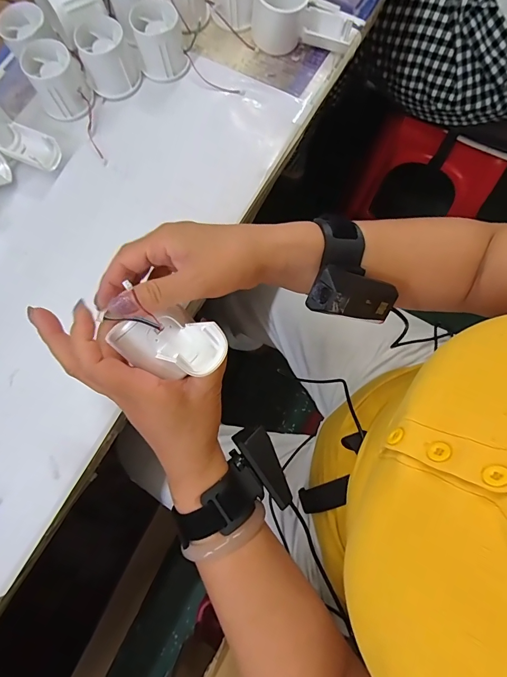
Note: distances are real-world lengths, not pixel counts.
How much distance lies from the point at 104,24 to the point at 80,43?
0.033 meters

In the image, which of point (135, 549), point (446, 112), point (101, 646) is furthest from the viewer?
point (135, 549)

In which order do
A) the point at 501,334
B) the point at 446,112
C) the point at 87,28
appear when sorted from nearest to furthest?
the point at 501,334 < the point at 87,28 < the point at 446,112

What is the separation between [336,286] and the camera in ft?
0.818

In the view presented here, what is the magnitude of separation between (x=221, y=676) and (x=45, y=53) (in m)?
0.620

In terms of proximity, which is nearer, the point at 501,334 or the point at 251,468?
the point at 501,334

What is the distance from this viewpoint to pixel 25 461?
1.069 ft

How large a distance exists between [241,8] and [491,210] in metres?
1.382

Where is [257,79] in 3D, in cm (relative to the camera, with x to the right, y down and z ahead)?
(0.5, -29.9, 42.0)

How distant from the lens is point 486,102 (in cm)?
60.5

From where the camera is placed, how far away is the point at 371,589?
8.12 inches

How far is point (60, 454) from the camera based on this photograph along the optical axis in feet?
1.078

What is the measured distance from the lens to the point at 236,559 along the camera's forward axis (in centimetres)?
26.3

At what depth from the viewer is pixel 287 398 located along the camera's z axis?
109.3cm

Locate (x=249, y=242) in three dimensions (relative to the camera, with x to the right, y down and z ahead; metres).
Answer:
(-0.003, -0.068, 0.259)

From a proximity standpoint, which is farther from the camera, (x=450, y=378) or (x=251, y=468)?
(x=251, y=468)

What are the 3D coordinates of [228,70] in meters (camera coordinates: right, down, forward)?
(-0.028, -0.308, 0.420)

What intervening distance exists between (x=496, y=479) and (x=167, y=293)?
0.701 feet

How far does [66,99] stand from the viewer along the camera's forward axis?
393 millimetres

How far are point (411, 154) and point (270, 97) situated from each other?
0.527 meters

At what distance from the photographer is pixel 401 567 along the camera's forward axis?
0.644ft

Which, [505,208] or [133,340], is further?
[505,208]

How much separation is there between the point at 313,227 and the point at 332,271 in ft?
0.149
